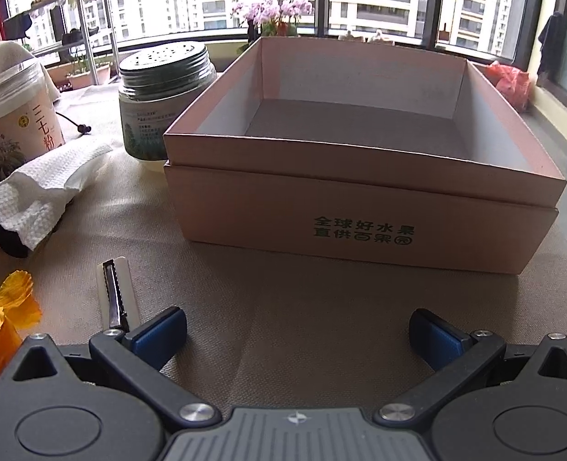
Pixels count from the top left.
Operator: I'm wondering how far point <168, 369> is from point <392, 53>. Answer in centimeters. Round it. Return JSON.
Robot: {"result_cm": 29}
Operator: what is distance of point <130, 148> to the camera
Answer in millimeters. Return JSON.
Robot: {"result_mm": 226}
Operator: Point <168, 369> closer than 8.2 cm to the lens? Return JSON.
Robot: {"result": false}
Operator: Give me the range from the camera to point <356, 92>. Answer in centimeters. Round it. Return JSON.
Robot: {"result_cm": 30}
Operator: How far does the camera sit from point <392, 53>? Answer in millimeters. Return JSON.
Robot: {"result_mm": 262}
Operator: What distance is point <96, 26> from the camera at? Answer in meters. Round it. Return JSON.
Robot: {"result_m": 1.71}
